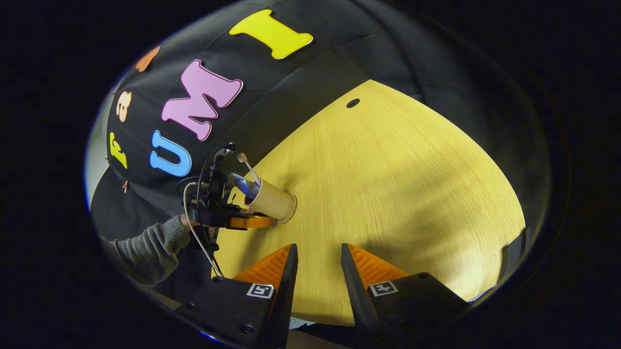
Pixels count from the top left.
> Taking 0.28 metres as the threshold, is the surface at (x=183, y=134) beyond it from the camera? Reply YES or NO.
YES
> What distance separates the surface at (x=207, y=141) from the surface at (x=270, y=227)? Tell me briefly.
Close to 0.567 metres.
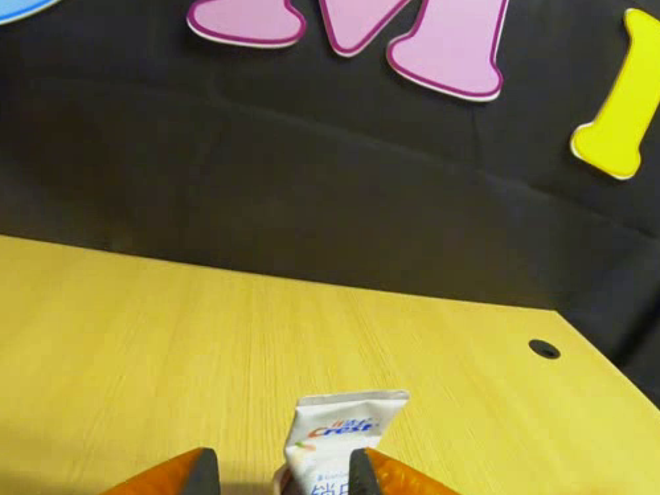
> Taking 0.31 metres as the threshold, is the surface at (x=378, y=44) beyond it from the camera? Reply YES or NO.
YES
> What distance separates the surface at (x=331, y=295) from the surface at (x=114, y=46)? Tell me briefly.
Close to 0.437 metres.
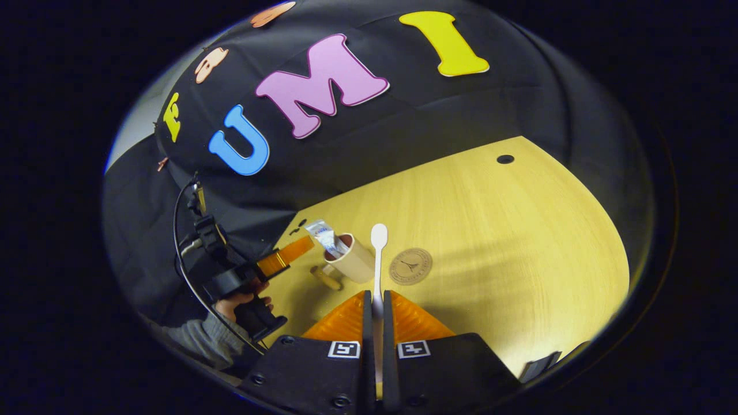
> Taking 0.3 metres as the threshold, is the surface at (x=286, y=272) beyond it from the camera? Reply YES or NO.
YES
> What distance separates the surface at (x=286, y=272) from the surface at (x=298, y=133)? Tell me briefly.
Close to 0.554 metres.
